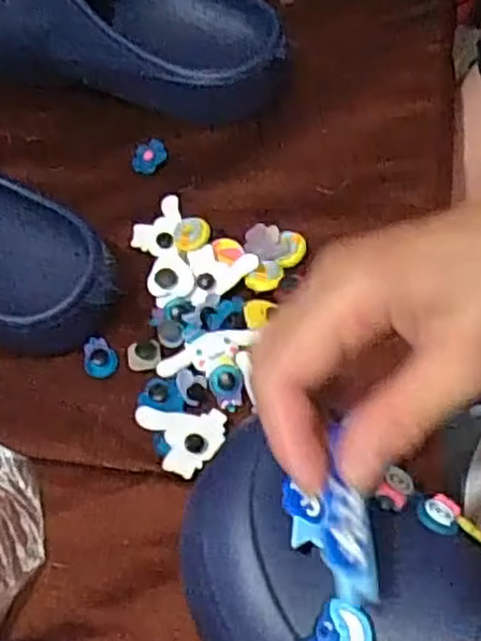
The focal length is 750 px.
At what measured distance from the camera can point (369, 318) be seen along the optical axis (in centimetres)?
23.5

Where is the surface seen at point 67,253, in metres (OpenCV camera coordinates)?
(-0.100, -0.038, 0.434)

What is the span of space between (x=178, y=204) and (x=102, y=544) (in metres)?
0.218

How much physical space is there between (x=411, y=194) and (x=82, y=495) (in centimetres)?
27.8

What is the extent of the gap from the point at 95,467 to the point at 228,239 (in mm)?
156

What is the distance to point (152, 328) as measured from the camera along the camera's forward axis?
0.445 metres

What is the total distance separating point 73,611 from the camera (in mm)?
368

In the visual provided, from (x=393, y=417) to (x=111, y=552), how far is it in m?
0.202

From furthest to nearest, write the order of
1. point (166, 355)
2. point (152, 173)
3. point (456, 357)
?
1. point (152, 173)
2. point (166, 355)
3. point (456, 357)

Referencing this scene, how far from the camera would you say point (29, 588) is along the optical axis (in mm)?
377

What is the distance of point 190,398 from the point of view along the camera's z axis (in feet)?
1.365

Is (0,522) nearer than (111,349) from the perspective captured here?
Yes

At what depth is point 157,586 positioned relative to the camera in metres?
0.370

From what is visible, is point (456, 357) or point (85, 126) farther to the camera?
point (85, 126)

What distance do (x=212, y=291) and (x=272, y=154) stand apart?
0.381 feet

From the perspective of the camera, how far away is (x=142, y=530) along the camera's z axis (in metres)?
0.385

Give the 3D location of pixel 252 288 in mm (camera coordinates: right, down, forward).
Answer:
(8, -19, 448)

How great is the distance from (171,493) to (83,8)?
0.323m

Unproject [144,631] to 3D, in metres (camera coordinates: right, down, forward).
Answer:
(-0.047, 0.151, 0.360)

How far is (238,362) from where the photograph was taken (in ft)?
1.392

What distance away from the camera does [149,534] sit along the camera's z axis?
1.257ft

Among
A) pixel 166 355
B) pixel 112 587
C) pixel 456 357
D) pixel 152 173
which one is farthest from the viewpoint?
pixel 152 173
